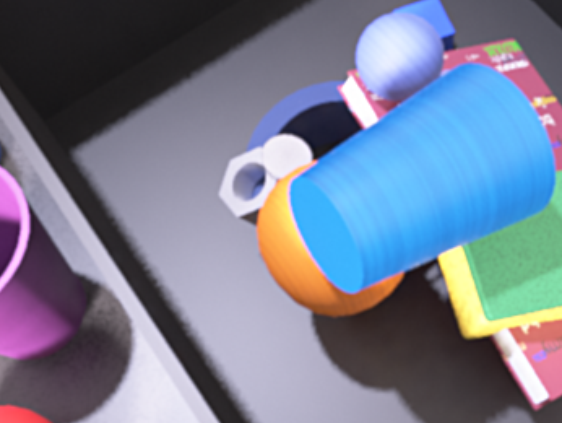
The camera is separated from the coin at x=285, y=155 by 42.3 centimetres.
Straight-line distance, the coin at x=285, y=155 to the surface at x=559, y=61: 20.1 centimetres.
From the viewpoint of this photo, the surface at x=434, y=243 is 31.5 centimetres away.
